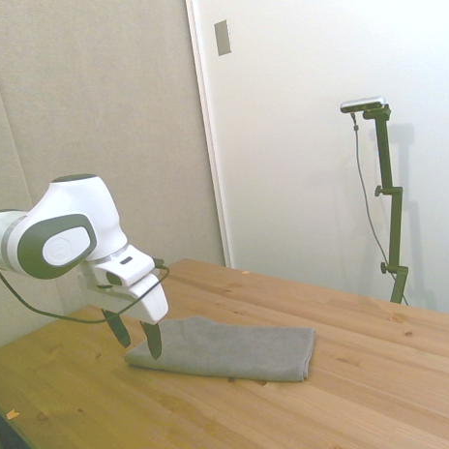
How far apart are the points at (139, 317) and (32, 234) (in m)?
0.220
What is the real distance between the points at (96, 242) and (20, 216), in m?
0.113
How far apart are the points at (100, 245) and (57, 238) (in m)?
0.081
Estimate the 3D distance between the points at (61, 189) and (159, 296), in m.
0.223
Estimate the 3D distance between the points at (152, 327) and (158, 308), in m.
0.065
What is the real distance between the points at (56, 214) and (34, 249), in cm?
5.9
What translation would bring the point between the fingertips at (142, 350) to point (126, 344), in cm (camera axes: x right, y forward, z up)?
-3.7, 1.8, 0.5
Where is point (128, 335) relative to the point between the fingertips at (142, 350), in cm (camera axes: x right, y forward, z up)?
-3.4, 2.1, 2.3
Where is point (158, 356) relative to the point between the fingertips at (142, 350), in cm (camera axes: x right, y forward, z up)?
3.6, -3.1, 0.0
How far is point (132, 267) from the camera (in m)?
0.607
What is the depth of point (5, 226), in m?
0.552
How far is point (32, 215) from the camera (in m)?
0.541
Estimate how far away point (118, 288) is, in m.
0.617
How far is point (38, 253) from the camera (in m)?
0.513
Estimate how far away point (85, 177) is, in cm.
58.3
